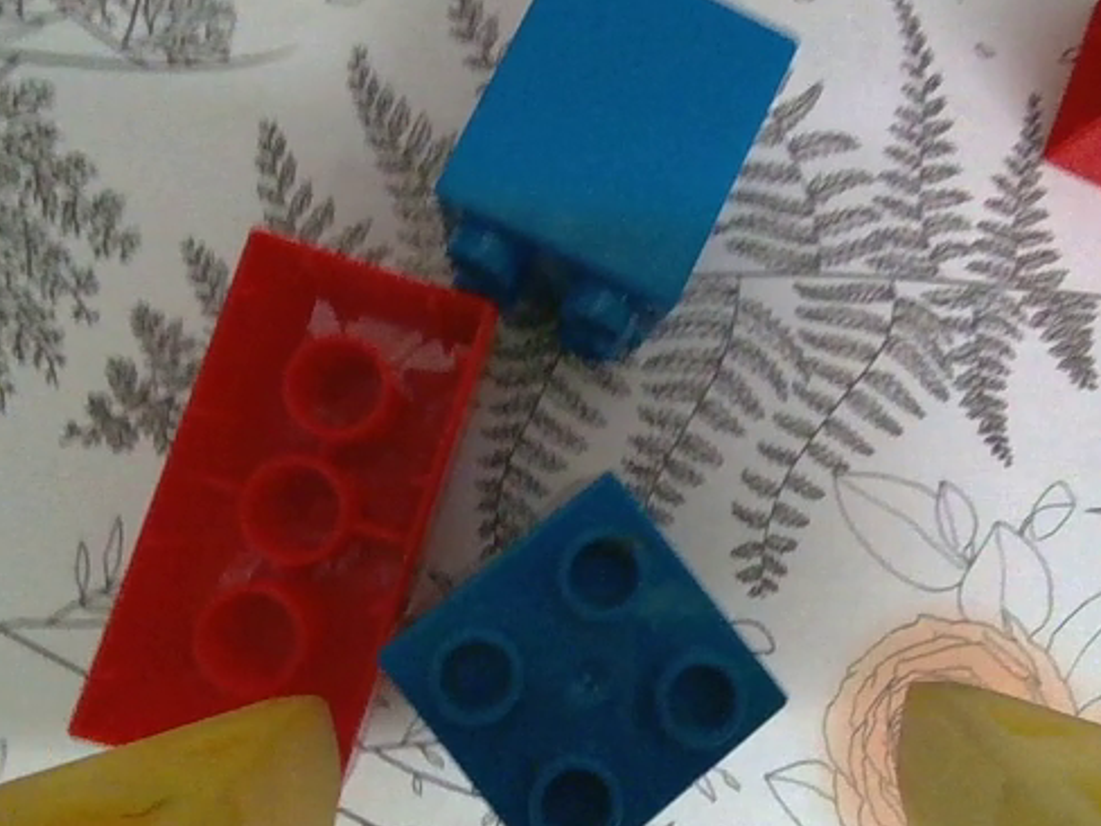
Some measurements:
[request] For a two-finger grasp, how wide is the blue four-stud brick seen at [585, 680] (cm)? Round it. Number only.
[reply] 3
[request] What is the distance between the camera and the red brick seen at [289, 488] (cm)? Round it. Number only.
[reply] 11
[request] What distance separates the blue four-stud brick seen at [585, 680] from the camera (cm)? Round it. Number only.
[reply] 9
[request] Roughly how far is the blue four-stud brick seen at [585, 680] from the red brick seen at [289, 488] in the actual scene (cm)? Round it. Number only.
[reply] 5
